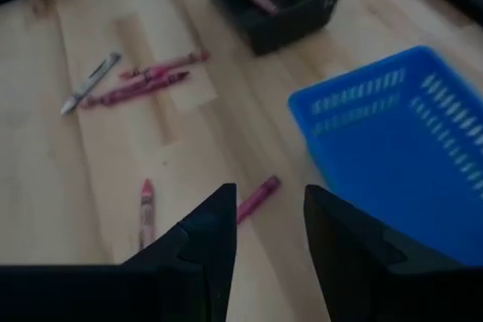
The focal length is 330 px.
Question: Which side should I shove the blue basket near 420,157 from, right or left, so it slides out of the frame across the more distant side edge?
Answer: Right

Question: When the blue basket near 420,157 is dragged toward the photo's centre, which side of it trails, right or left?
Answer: Right

